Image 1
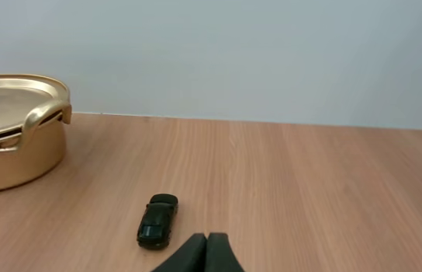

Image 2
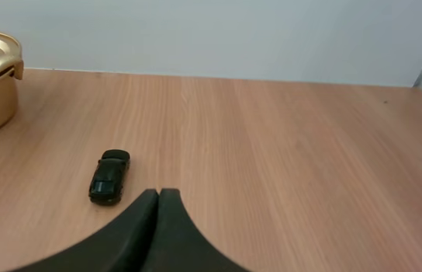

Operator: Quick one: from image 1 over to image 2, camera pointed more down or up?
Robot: down
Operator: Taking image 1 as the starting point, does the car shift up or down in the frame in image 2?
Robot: up
